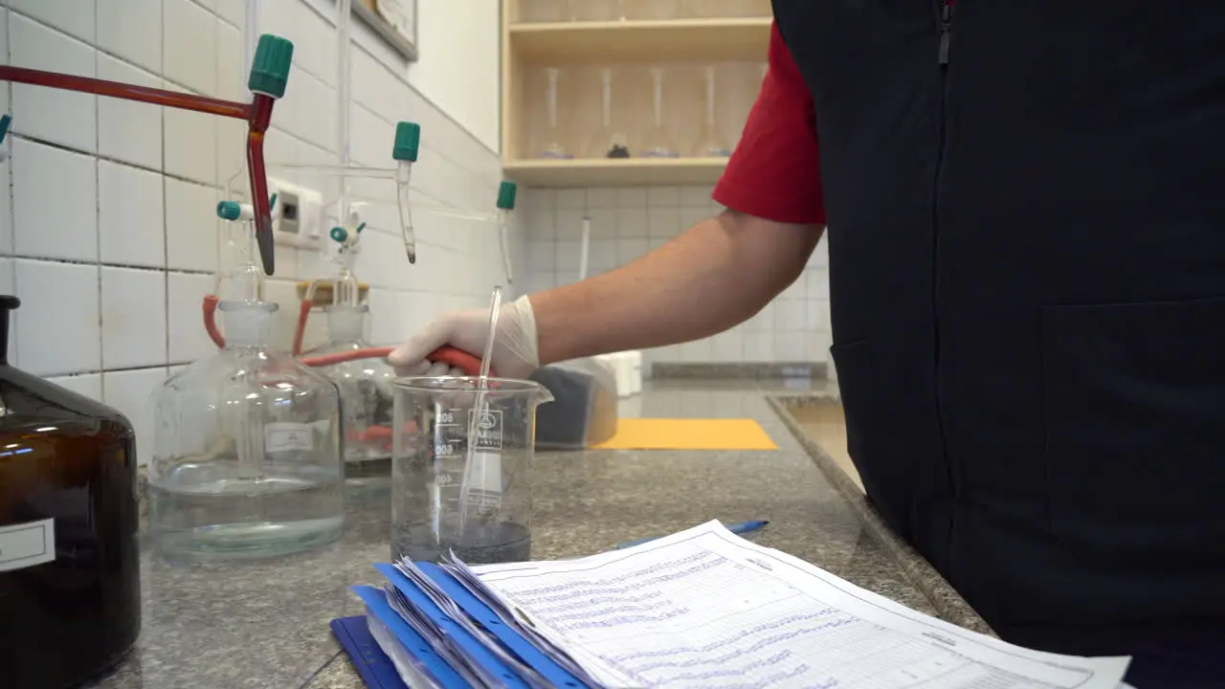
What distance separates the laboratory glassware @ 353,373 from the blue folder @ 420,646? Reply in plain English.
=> The straight-line distance between the laboratory glassware @ 353,373 and the blue folder @ 420,646 is 61.4 cm.
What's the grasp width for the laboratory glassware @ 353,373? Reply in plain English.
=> Edge to edge, the laboratory glassware @ 353,373 spans 11.2 cm.
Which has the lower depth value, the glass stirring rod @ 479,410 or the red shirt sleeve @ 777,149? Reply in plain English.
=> In the depth comparison of the glass stirring rod @ 479,410 and the red shirt sleeve @ 777,149, the closer one is the glass stirring rod.
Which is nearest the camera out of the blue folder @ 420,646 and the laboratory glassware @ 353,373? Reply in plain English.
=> Checking the blue folder @ 420,646 against the laboratory glassware @ 353,373, the one with less depth is the blue folder.
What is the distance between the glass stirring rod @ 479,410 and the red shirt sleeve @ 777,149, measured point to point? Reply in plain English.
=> Taking depth into account, the glass stirring rod @ 479,410 and the red shirt sleeve @ 777,149 are 55.4 cm apart.
